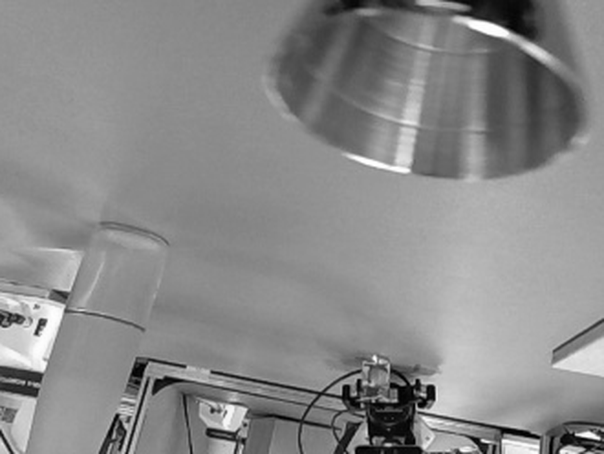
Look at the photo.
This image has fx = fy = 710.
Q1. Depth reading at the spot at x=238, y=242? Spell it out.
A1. Twenty-five inches.

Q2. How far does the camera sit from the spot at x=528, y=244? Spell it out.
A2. Nineteen inches.

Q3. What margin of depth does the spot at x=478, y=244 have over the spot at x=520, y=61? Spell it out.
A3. Sixteen inches.

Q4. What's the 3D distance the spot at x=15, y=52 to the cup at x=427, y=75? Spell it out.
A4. Thirteen inches.

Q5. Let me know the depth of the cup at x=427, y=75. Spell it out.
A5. Five inches.

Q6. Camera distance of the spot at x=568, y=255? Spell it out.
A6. Nineteen inches.

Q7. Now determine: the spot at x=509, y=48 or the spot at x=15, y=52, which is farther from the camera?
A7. The spot at x=15, y=52.

